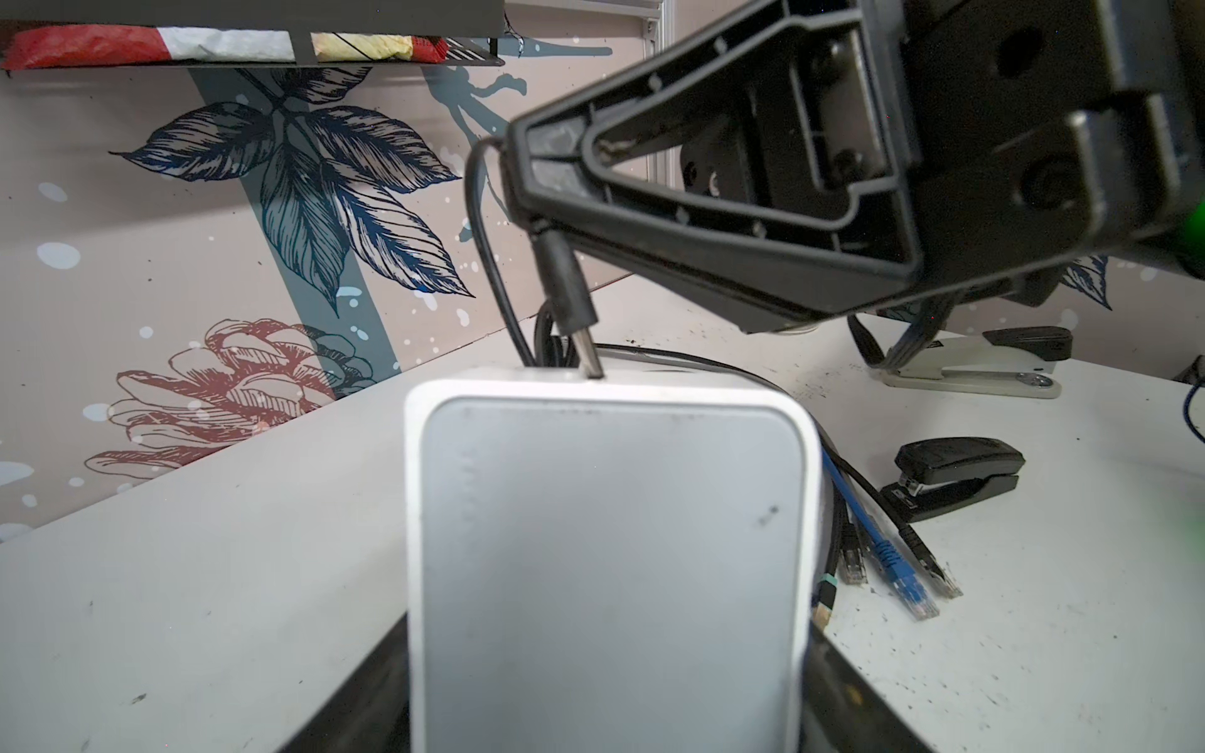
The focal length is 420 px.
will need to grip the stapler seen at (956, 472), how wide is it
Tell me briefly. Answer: 5.2 centimetres wide.
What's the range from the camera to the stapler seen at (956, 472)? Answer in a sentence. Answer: It's 29.7 centimetres away.
